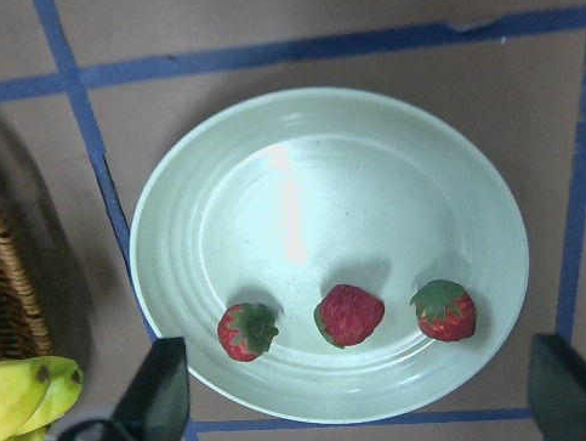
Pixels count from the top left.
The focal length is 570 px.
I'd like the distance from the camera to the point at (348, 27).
around 24.4 cm
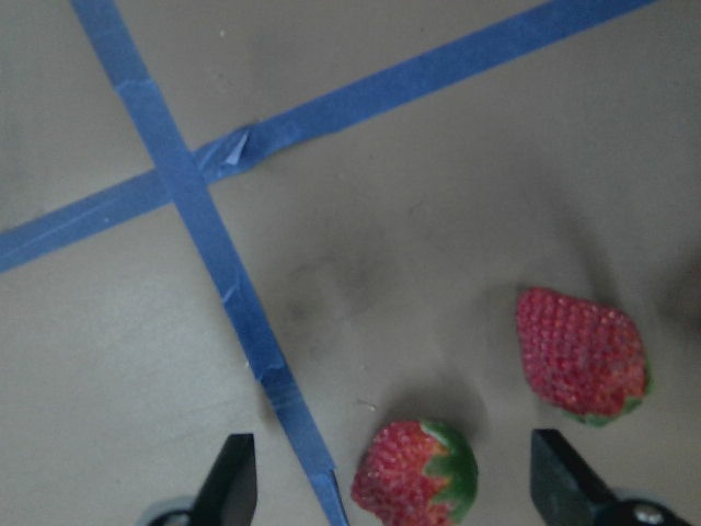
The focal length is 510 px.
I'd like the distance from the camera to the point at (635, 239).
around 14.7 cm
